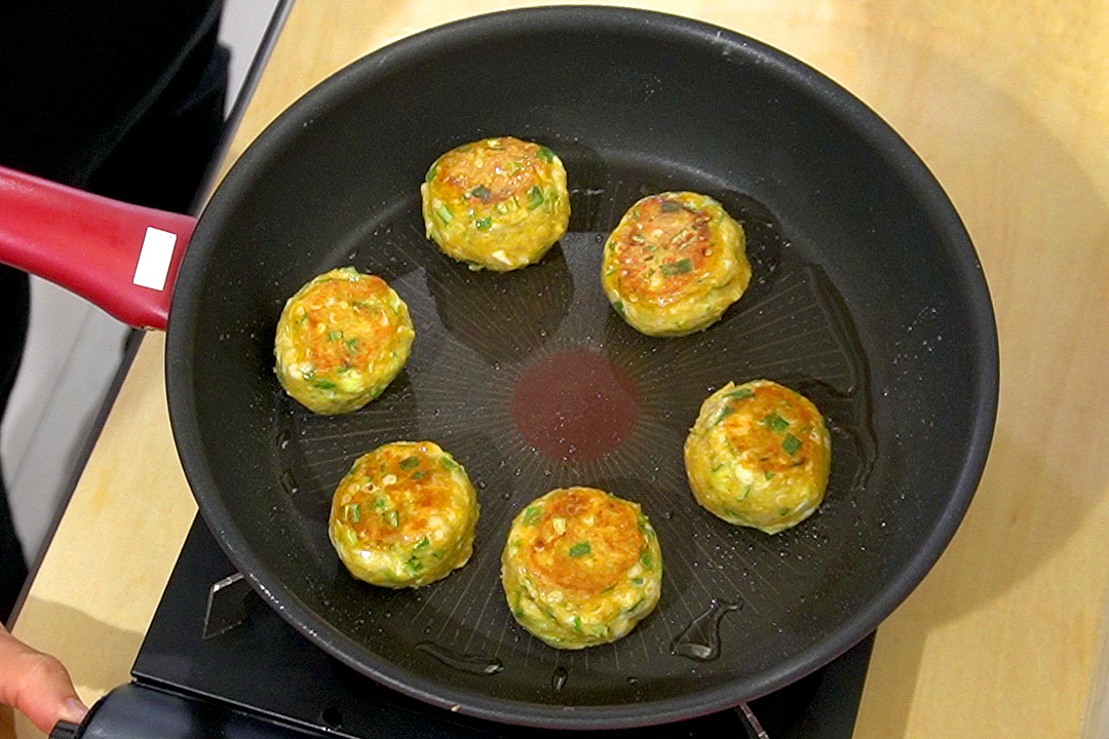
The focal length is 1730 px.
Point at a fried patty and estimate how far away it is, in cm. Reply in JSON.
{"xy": [581, 568], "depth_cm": 56.3}
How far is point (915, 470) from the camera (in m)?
0.588
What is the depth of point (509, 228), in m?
0.611
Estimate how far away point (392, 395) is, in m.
0.618
